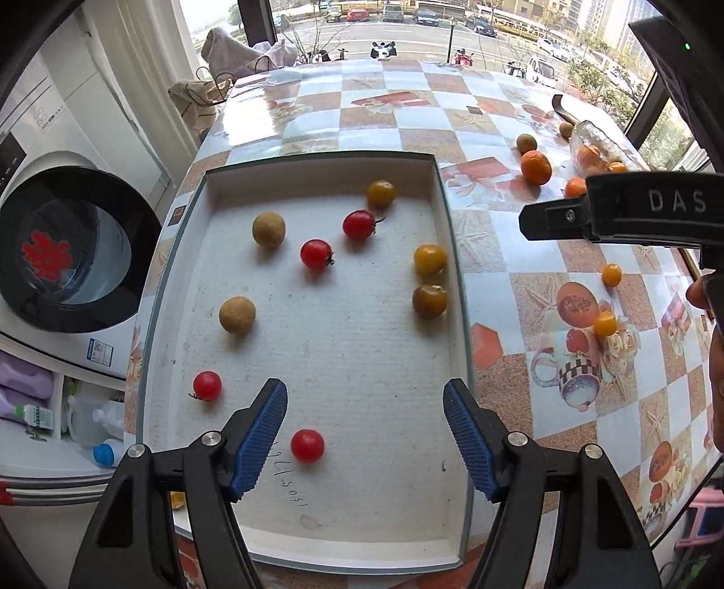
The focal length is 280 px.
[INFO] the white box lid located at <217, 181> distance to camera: 21.7 cm.
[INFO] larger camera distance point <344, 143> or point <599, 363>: Point <344, 143>.
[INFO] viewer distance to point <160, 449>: 14.6 cm.
